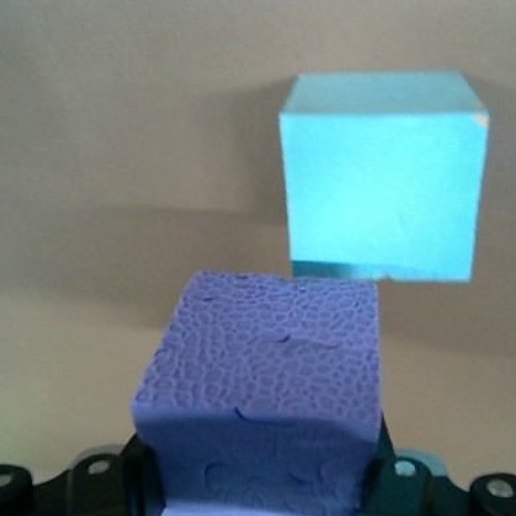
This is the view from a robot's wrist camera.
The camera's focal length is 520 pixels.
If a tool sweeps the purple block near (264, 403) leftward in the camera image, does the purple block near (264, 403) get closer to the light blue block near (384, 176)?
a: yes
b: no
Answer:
b
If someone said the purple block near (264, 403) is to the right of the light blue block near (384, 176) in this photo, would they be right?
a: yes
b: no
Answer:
b
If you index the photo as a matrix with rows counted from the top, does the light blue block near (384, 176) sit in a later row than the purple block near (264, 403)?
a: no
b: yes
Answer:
a
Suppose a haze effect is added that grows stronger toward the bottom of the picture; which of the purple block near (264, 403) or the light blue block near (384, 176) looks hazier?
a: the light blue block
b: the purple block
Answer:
b
